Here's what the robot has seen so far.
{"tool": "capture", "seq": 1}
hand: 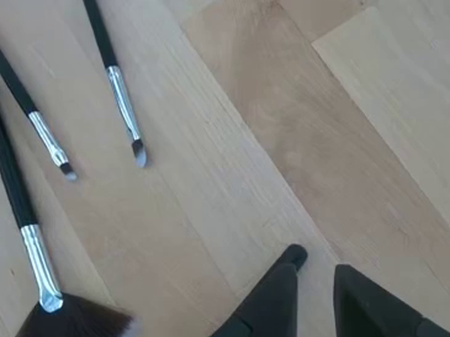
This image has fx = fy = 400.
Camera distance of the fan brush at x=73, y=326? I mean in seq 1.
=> 0.172 metres
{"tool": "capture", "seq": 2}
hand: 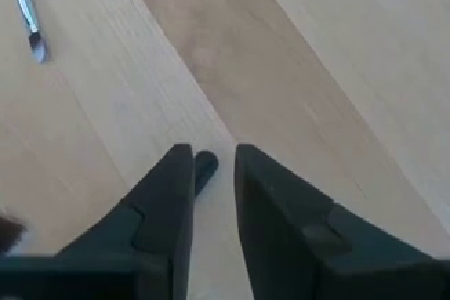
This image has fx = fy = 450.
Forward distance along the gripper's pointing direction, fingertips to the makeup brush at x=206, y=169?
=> 0.057 metres
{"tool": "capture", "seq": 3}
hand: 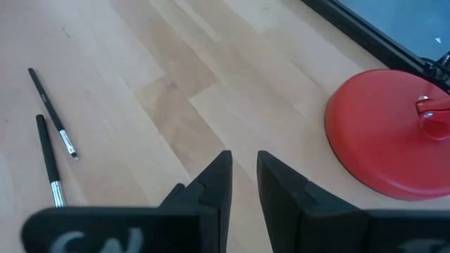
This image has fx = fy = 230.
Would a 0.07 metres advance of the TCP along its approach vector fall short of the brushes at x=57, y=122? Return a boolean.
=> True
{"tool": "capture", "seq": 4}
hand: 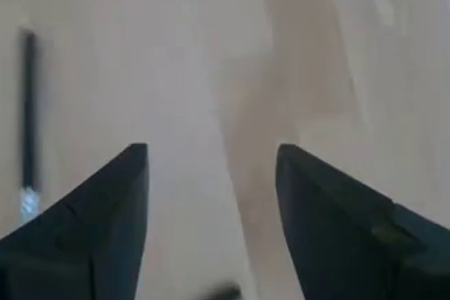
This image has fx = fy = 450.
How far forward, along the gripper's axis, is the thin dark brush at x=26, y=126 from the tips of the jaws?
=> 0.117 metres
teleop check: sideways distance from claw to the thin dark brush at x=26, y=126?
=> Left 0.089 metres
